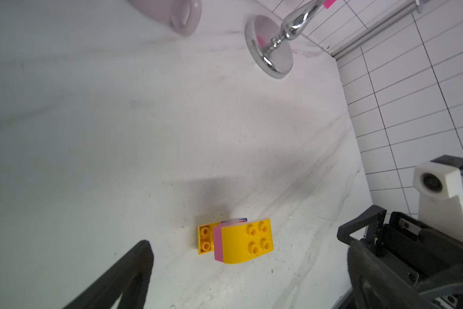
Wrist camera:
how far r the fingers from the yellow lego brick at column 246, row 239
About 108 mm.
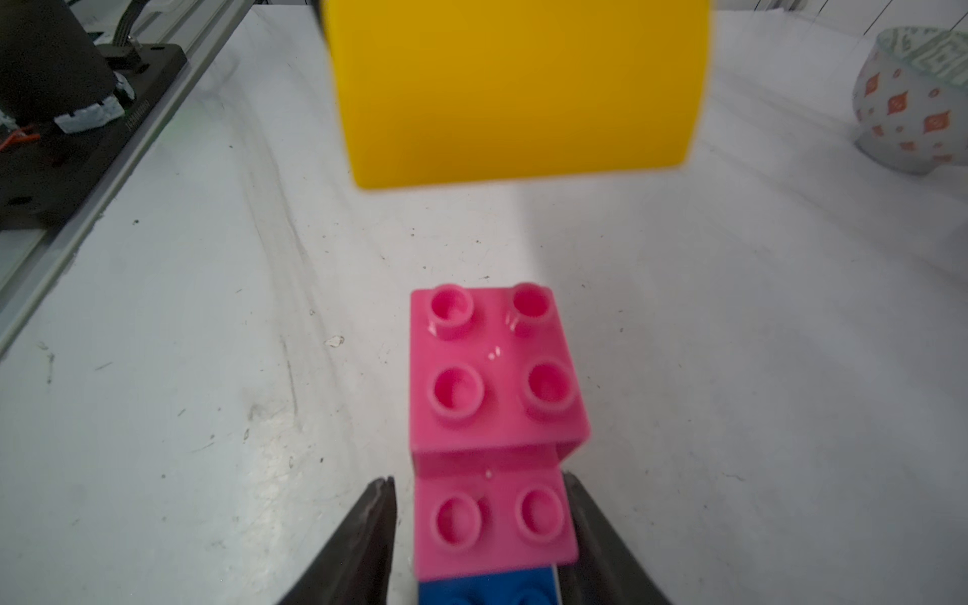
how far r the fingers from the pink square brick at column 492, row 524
About 33 mm.
